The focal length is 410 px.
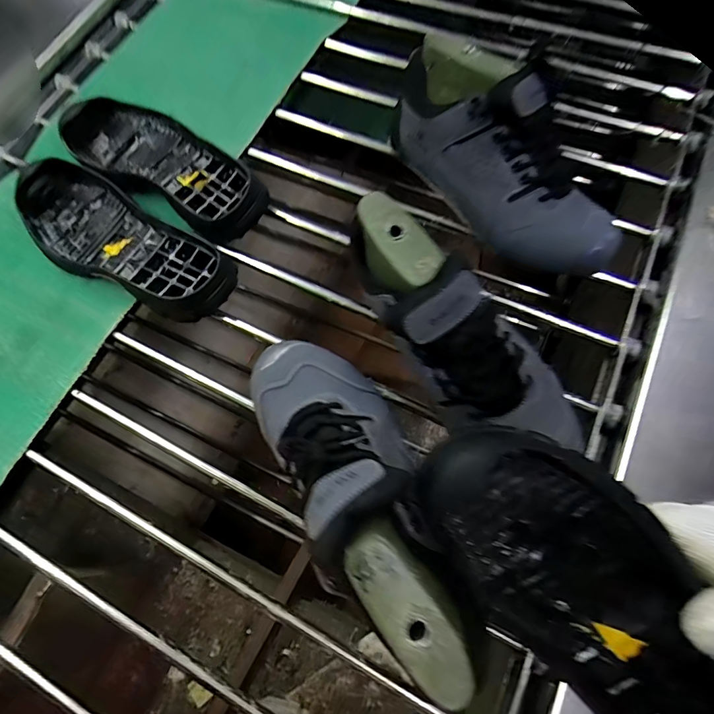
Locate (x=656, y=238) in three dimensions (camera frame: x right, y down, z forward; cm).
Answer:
(32.1, -12.7, 44.3)

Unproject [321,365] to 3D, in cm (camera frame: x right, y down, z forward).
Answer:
(-3.1, 0.7, 35.1)

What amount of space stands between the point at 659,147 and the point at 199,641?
855 millimetres

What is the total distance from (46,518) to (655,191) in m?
0.916

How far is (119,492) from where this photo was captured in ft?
2.086

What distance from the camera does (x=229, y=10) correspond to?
1.989 ft

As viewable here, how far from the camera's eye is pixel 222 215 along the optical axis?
467mm

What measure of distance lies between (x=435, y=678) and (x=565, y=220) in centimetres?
38.1

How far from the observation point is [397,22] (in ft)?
1.943

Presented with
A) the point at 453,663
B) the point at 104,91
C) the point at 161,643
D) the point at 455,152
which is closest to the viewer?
the point at 453,663

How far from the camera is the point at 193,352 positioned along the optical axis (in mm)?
779

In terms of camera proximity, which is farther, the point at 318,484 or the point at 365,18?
the point at 365,18

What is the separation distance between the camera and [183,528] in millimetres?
594

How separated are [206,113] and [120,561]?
620 mm

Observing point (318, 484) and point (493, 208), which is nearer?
point (318, 484)

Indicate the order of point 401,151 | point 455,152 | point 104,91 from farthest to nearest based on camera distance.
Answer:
point 104,91
point 401,151
point 455,152

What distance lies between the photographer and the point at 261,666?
53.2 centimetres

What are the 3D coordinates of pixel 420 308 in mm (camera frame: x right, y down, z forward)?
(44, -34, 288)

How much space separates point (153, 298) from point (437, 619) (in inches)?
15.18

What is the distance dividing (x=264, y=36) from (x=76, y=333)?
0.468m

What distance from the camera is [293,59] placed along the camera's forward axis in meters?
0.560

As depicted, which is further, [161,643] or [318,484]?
[161,643]

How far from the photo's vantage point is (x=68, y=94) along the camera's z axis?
23.04 inches
